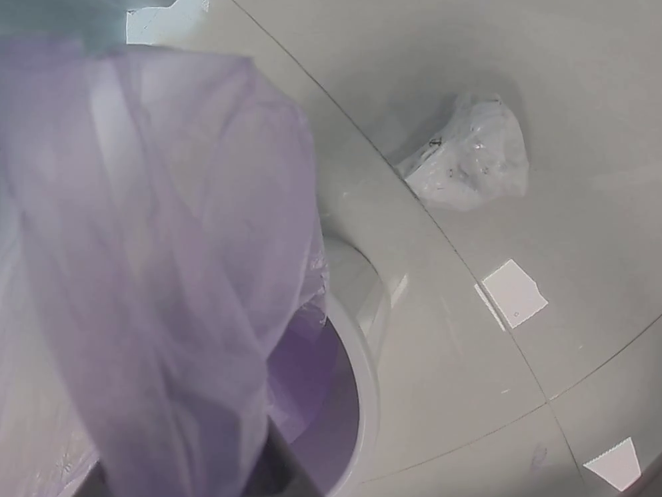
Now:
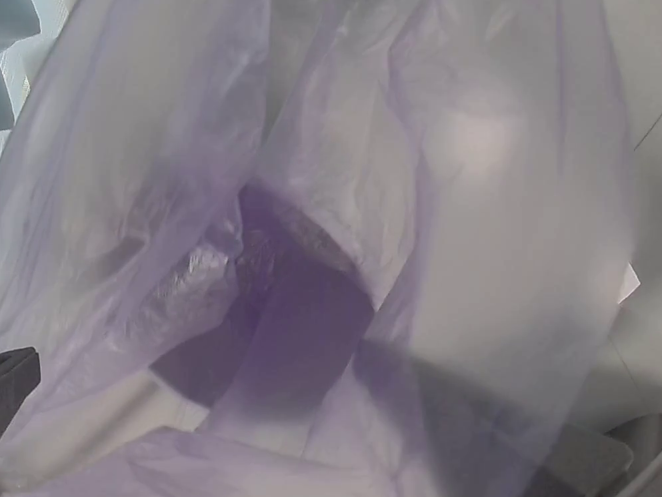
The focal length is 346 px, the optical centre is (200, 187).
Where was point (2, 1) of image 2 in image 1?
[100, 42]
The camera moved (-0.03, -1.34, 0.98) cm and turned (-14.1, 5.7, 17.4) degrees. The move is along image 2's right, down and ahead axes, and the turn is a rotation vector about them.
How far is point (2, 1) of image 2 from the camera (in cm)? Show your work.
Same point in image 1: (100, 42)
Lens distortion: too large to triangulate
Depth ≈ 42.2 cm
